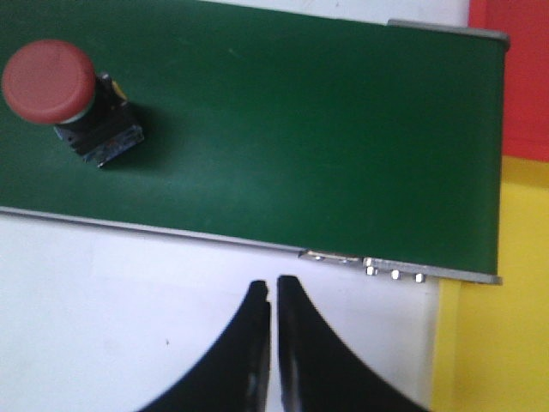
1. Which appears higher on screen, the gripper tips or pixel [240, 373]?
The gripper tips.
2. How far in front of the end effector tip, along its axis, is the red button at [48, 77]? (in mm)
88mm.
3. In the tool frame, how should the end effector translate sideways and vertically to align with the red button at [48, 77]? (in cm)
Left 9.8cm and up 5.4cm.
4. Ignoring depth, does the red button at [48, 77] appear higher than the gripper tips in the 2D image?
Yes.
